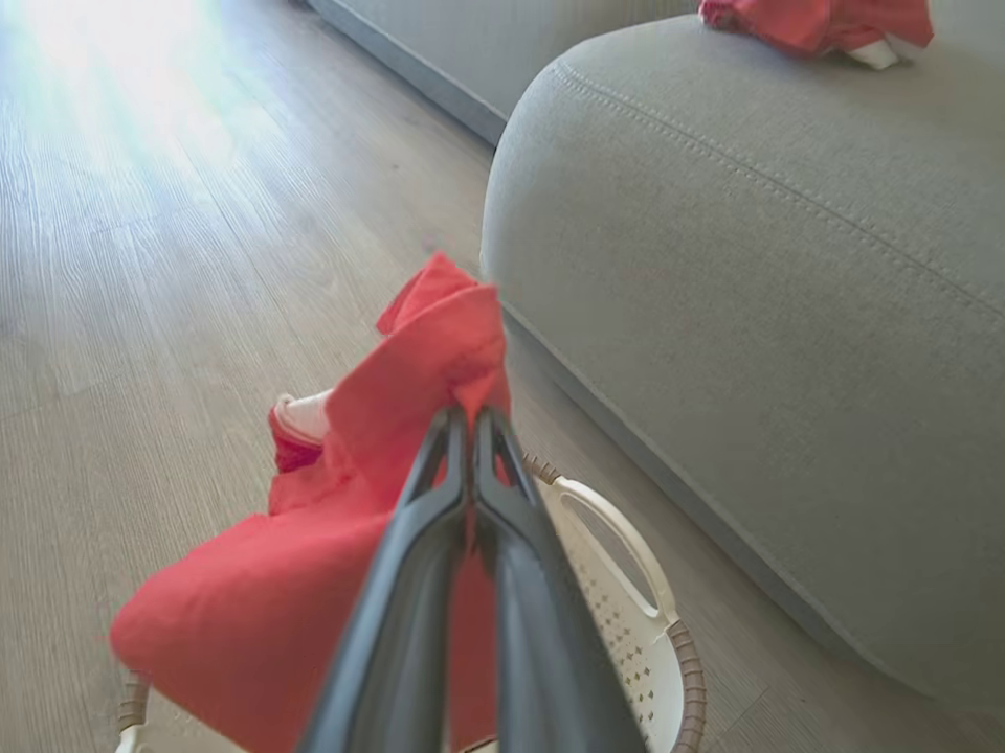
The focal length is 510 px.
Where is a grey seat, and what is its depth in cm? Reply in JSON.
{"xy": [814, 315], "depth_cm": 29.6}
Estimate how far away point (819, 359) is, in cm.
30.0
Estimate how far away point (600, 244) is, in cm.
39.9
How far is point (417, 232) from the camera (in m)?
0.801
